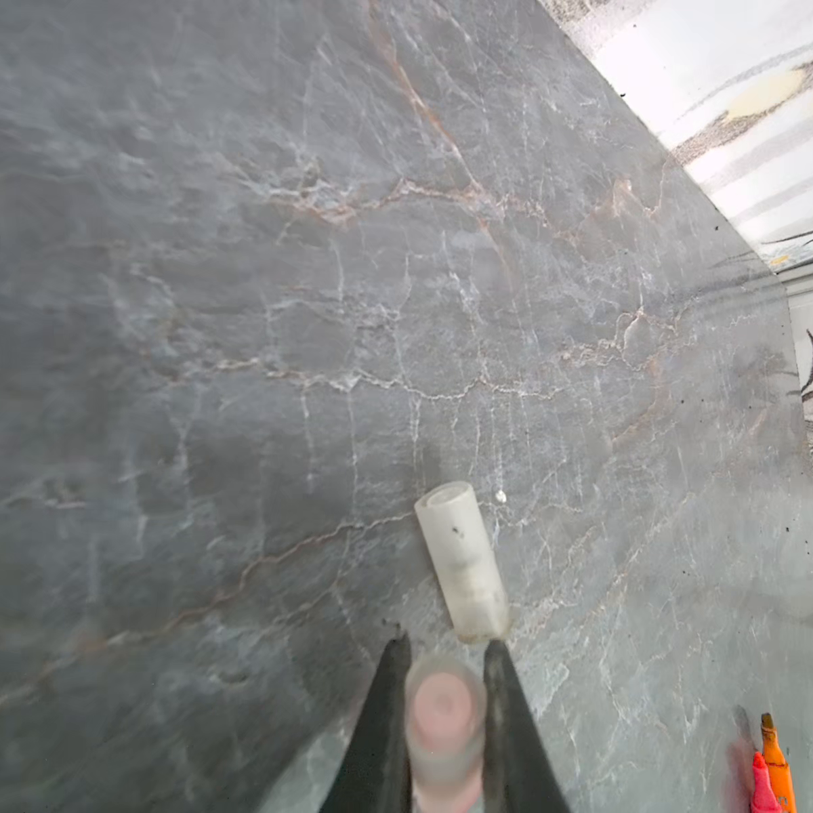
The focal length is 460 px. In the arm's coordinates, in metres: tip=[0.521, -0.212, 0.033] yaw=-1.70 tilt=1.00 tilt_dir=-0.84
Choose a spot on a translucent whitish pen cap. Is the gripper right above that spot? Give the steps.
Translucent whitish pen cap: pixel (448, 515)
Spot straight below the gripper: (395, 645)
Offset right in the picture ≈ 0.006 m
Offset up in the picture ≈ 0.027 m
Picture right, in the arm's axes = (cos(yaw), sin(yaw)) = (cos(-1.70), sin(-1.70)) = (-0.129, -0.992)
Picture up, in the arm's axes = (-sin(yaw), cos(yaw)) = (0.992, -0.129)
Move = offset right × picture right + offset up × picture up = 0.006 × (-0.129, -0.992) + 0.027 × (0.992, -0.129) = (0.026, -0.009) m
Target = tip + move = (0.521, -0.212) + (0.026, -0.009) = (0.547, -0.221) m
Distance to move = √(0.026² + (-0.009)²) = 0.028 m
Lined up (within 0.02 m)? 0.028 ≥ 0.02, so no
